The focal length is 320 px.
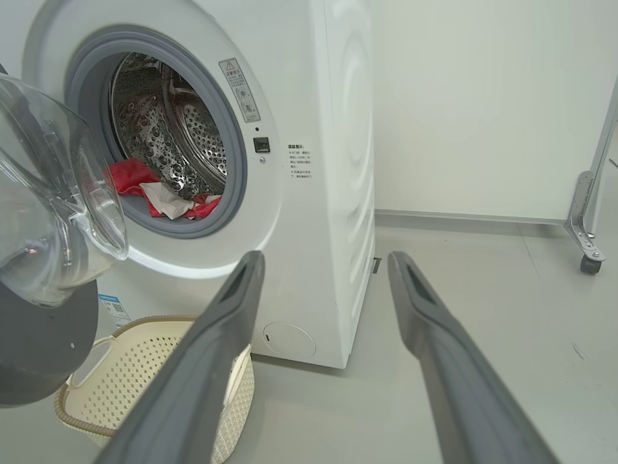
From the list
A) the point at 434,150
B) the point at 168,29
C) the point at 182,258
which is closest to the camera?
the point at 168,29

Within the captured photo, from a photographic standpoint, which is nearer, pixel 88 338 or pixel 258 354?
pixel 88 338

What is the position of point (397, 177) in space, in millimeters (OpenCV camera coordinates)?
(259, -160, 938)

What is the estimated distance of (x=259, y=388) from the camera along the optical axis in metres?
0.575

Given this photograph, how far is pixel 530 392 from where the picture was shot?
0.495 metres

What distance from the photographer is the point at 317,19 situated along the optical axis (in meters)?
0.356

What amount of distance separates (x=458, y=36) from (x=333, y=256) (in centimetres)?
63.8

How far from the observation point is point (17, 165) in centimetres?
29.0

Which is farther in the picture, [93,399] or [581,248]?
[581,248]

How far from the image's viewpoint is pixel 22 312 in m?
0.286

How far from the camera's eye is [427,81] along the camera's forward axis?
80.1 cm

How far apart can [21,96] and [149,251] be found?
31.0 cm

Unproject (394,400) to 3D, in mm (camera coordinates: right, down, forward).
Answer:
(146, 289, 517)

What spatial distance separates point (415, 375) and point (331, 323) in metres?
0.197

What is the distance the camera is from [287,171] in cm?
41.6

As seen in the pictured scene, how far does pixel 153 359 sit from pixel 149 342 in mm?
42

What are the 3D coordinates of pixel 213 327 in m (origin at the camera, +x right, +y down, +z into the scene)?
(-0.024, 0.024, 0.079)

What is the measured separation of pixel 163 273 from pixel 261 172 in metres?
0.288

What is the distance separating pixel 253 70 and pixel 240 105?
0.050 m

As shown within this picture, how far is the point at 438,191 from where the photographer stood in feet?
3.014

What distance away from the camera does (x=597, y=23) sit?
644 millimetres

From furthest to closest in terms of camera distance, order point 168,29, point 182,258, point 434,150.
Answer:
1. point 434,150
2. point 182,258
3. point 168,29

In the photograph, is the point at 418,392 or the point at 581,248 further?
the point at 581,248
